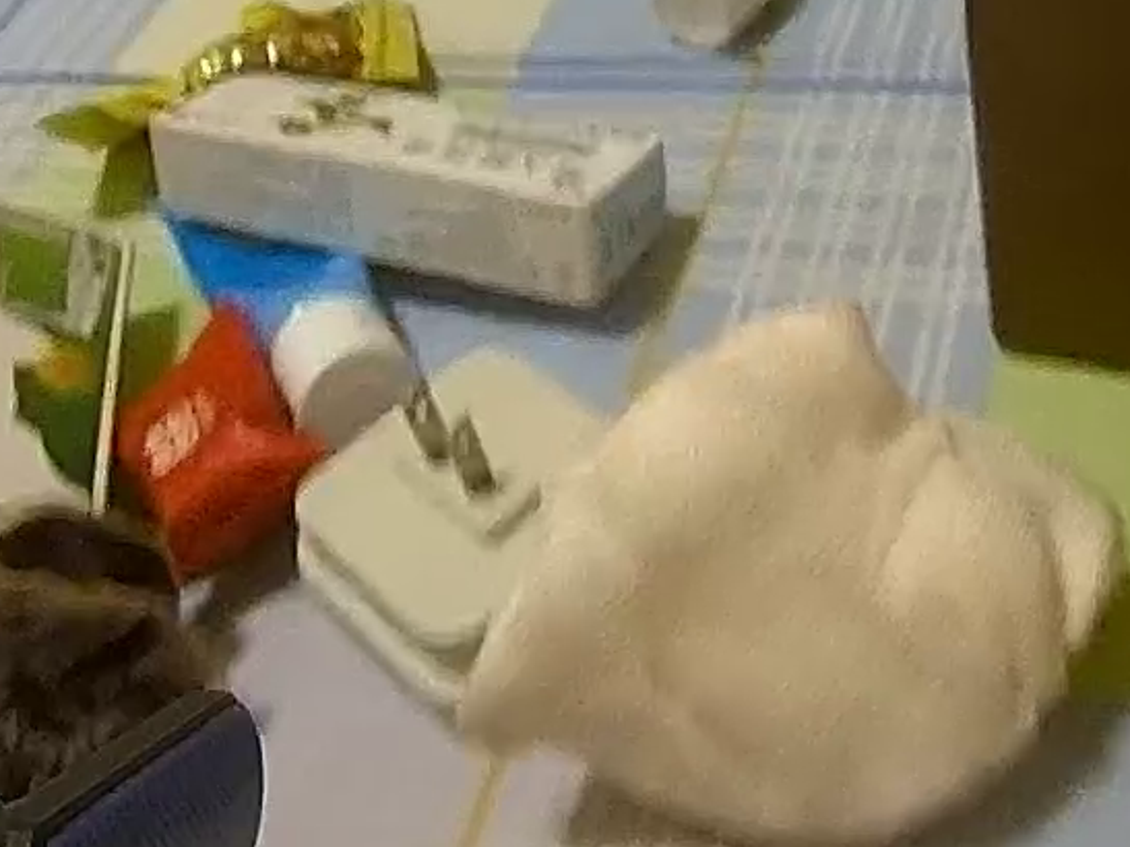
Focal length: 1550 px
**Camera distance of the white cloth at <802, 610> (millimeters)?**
The camera is 230 millimeters from the white cloth at <802, 610>.

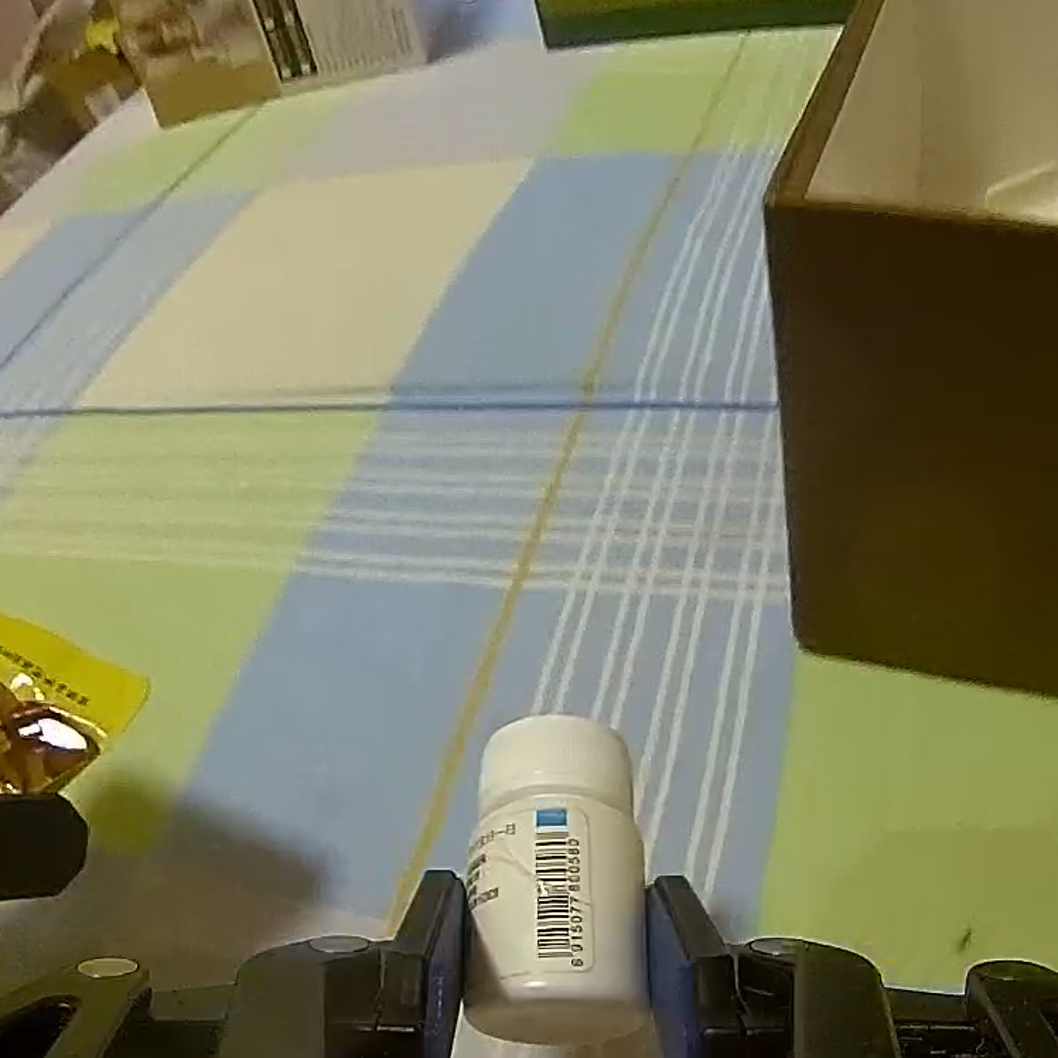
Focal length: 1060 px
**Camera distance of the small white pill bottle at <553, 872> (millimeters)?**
The camera is 133 millimeters from the small white pill bottle at <553, 872>.

